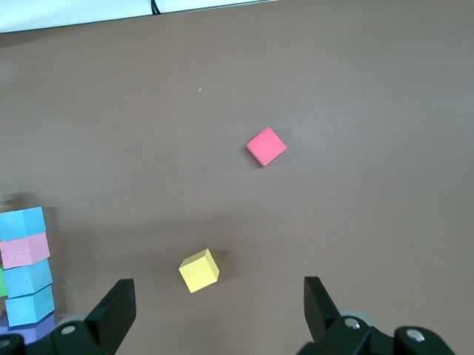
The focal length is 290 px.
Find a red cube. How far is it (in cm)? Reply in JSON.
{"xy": [266, 145], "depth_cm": 59.0}
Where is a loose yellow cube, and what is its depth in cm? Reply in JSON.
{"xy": [198, 271], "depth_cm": 60.0}
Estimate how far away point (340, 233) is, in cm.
64.7
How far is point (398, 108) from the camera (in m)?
0.634
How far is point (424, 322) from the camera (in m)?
0.648
